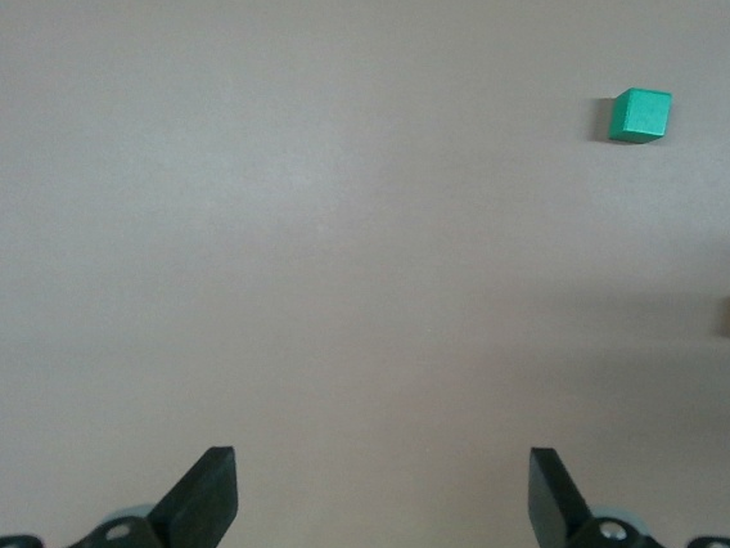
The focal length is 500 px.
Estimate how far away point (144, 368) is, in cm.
67.2
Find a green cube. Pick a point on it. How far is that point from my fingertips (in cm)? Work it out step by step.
Where the fingertips would meet: pixel (383, 479), depth ≈ 16.4 cm
Green cube: pixel (640, 108), depth ≈ 56.6 cm
Ahead = object depth - fingertip depth = 56.6 - 16.4 = 40.2 cm
Right of the fingertips ≈ 26.9 cm
Down from the fingertips ≈ -27.1 cm
Total distance = √(ahead² + right² + down²) = √(40.2² + 26.9² + (-27.1)²) = 55.4 cm
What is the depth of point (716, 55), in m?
0.604
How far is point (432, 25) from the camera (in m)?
0.604
